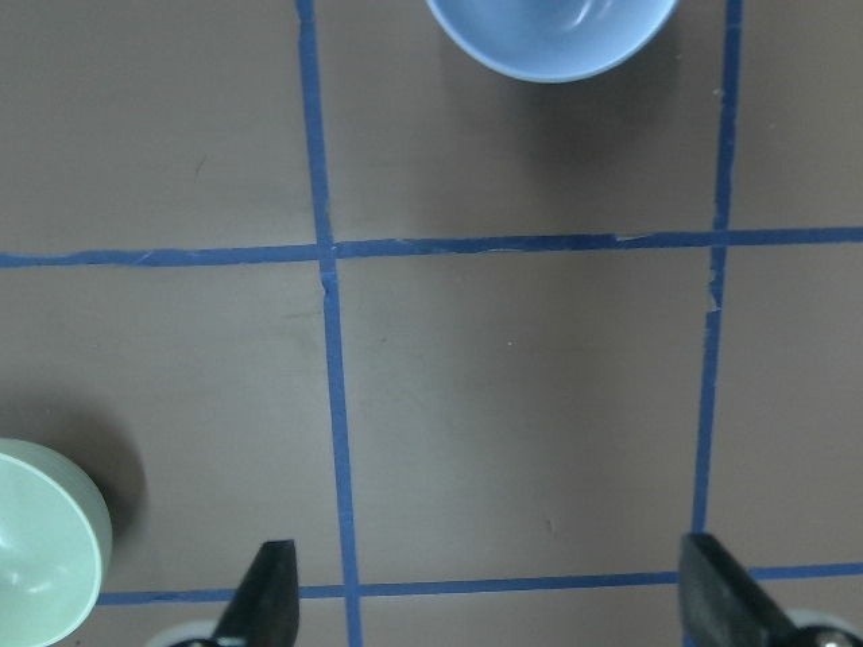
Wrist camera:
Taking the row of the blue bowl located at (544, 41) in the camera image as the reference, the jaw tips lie below it.
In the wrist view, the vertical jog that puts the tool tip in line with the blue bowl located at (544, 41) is 193 mm up.
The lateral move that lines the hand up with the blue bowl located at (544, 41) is 46 mm to the right.
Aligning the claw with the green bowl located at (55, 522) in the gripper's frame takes 264 mm to the left and 100 mm down.
